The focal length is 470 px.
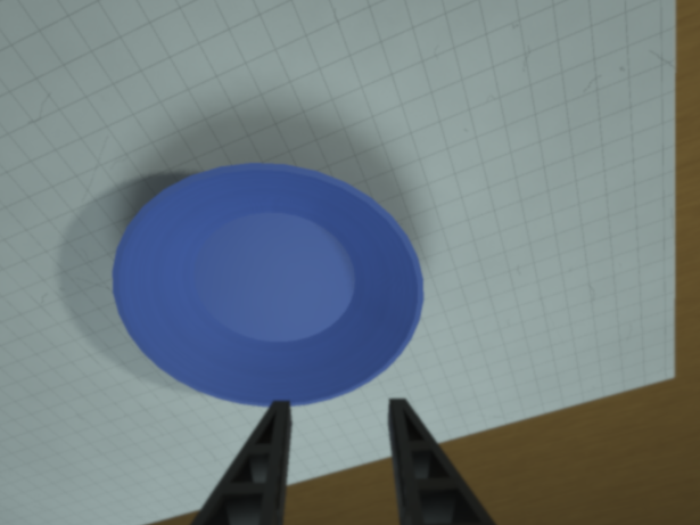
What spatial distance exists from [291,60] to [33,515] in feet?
1.315

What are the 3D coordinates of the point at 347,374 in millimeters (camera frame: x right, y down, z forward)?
(-1, 64, 268)

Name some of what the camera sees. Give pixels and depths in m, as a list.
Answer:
- plate (268,285): 0.249 m

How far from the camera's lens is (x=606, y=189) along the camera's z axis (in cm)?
23.2

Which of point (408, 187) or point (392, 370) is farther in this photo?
point (392, 370)

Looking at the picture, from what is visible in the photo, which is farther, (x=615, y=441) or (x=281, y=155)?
(x=615, y=441)

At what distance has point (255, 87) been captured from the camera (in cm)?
19.6

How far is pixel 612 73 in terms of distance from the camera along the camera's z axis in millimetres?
201

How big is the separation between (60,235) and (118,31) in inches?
4.13

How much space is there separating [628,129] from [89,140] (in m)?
0.243

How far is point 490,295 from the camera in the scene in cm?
26.6

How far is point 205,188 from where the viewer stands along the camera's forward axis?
199 millimetres

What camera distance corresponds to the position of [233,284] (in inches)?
9.72

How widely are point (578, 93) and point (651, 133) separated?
44 millimetres

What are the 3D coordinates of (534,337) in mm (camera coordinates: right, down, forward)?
(113, 46, 286)

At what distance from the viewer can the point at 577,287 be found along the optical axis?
0.873ft

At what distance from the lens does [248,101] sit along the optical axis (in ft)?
0.654

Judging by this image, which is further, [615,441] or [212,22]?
[615,441]
